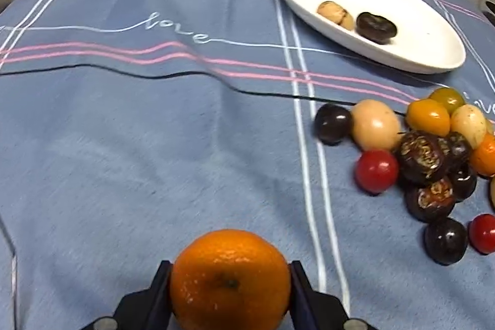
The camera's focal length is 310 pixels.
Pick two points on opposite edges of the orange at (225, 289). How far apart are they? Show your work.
Real size ≈ 4.2 cm
Edges: (169, 289), (289, 289)
Size in pixels = 289 − 169 = 120 px
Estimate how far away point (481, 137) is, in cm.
19.7
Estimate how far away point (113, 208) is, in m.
0.179
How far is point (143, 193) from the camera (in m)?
0.187
